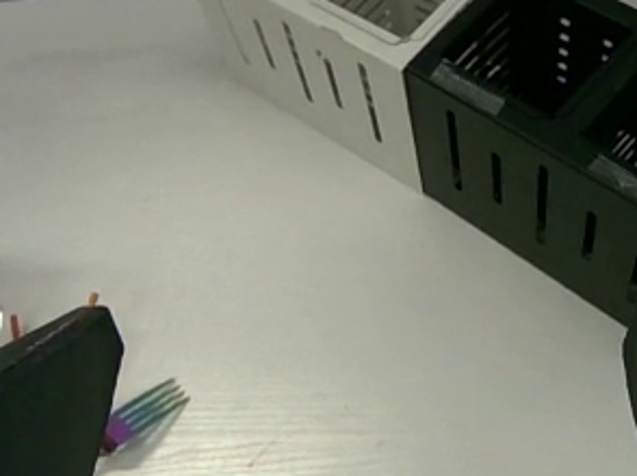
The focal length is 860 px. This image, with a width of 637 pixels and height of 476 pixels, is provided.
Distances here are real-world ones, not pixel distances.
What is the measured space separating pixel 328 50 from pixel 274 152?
0.408ft

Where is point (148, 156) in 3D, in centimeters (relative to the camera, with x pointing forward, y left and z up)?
(63.1, 12.4, 6.0)

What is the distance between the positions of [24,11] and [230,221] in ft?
1.003

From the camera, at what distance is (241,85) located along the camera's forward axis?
0.649 m

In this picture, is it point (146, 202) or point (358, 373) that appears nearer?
point (358, 373)

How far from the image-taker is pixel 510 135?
0.429 meters

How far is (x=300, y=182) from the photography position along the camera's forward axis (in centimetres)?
59.4

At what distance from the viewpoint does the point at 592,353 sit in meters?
0.493

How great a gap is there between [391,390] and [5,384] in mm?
410

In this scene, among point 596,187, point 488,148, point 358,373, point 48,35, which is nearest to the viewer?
point 596,187

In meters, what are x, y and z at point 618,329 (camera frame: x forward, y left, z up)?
(0.497, -0.177, -0.054)

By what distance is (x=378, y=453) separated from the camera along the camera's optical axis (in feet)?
1.601

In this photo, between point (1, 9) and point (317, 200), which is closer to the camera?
point (317, 200)

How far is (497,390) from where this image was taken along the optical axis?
49.3cm

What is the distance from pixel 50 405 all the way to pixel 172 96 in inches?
21.82

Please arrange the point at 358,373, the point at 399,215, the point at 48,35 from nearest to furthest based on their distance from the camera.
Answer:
the point at 358,373 < the point at 399,215 < the point at 48,35

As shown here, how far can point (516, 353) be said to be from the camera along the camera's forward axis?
0.502 meters

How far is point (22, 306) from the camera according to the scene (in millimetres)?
584

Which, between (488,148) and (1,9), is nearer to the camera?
(488,148)

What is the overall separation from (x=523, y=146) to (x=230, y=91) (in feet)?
0.938

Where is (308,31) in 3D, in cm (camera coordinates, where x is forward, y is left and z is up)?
(50.2, 0.5, 12.2)

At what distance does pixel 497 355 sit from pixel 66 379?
15.86 inches

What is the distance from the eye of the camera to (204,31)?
687mm
